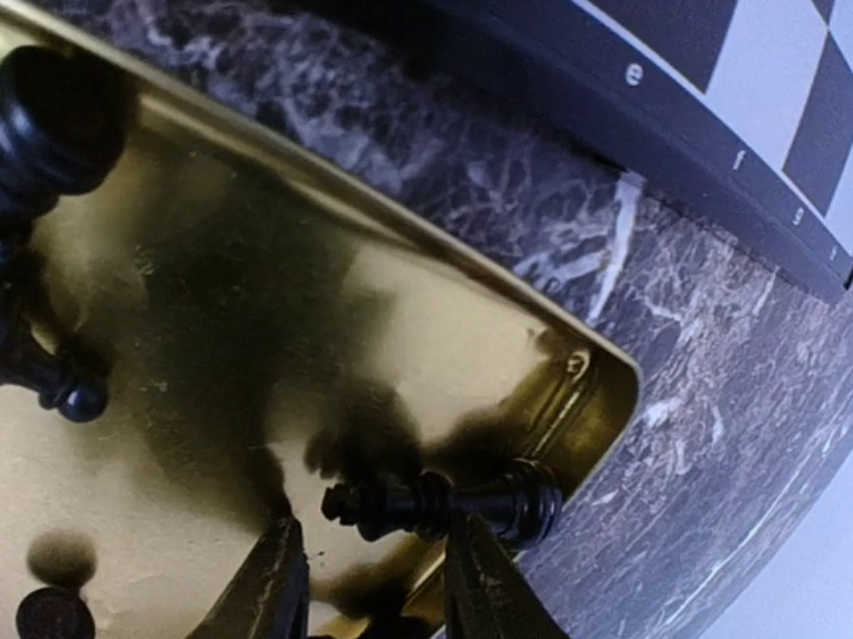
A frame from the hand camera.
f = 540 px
[request] To center the shiny gold tray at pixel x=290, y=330 on the gripper's axis, what sideways and vertical motion is required?
[reply] Left 0.5 inches, up 1.7 inches.
[request] How much space is there between your fingertips and the black pawn at pixel x=51, y=612?
[reply] Around 2.6 inches.
